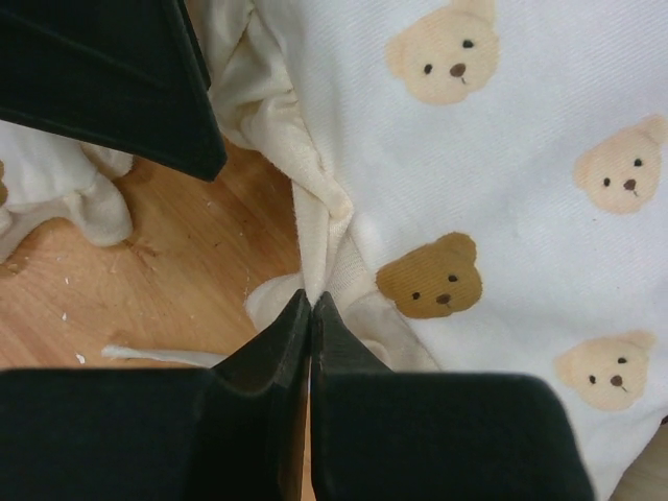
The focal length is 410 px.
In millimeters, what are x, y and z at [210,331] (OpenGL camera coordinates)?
(-77, -53, -258)

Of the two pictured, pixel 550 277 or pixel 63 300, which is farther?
pixel 63 300

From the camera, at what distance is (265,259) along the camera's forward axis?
277 millimetres

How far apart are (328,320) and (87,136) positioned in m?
0.086

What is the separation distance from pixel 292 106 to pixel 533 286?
0.368 ft

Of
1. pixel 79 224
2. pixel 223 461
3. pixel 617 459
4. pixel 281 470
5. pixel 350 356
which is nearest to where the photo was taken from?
pixel 223 461

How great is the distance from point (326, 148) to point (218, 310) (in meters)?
0.155

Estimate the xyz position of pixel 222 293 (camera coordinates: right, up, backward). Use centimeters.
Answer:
(-7.0, -3.0, -26.4)

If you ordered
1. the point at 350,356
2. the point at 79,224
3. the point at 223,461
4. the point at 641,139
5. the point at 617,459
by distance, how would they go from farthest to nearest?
the point at 79,224 → the point at 617,459 → the point at 641,139 → the point at 350,356 → the point at 223,461

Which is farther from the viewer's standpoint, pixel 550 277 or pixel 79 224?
pixel 79 224

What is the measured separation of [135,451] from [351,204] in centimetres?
12.6

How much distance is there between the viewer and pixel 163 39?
0.356 feet

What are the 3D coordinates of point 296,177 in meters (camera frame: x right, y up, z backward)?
(-0.012, 0.025, -0.147)

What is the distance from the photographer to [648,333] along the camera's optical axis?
15.5 centimetres

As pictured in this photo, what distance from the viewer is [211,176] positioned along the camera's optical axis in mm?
144

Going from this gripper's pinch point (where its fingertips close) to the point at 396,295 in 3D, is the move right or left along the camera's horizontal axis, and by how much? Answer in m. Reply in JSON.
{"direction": "right", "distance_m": 0.032}

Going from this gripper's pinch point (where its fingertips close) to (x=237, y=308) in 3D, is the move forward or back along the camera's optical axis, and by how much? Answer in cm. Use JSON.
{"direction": "forward", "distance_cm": 11.6}

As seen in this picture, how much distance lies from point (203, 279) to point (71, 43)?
0.178 m

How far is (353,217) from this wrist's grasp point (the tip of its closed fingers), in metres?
0.034

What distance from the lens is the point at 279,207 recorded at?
0.286 metres

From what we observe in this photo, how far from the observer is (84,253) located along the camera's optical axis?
243mm

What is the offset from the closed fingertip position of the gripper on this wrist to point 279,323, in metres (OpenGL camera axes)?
(-0.007, -0.001, 0.041)

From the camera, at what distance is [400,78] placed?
0.137 metres

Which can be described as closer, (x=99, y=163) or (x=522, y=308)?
(x=522, y=308)

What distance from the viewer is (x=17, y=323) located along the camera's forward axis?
8.92 inches

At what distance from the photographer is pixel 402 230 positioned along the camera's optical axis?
151 mm

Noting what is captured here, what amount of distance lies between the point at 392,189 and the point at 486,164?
0.111 ft
